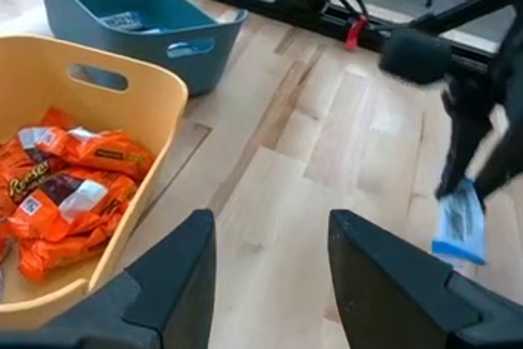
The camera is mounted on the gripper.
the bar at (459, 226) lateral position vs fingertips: 5.5 in to the right.
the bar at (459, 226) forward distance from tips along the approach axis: 7.2 in.
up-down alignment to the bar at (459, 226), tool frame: 4.0 in down.
